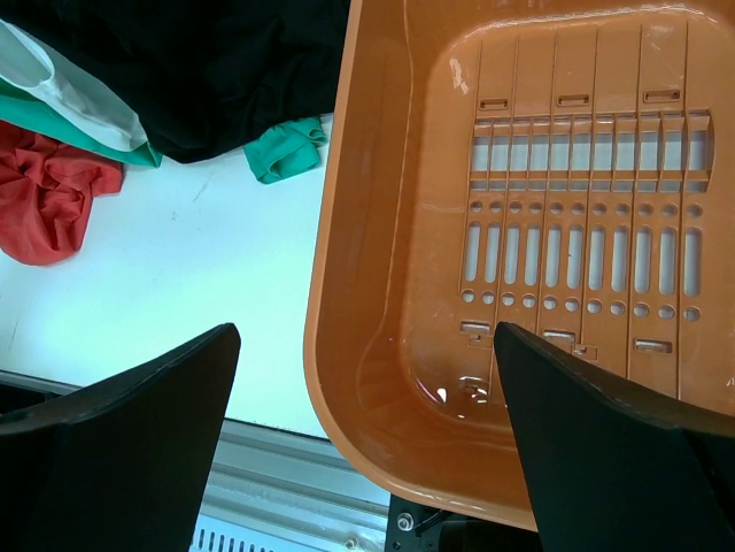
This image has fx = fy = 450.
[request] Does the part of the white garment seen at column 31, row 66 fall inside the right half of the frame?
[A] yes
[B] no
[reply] B
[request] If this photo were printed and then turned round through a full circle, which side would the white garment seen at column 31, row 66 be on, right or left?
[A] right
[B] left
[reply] B
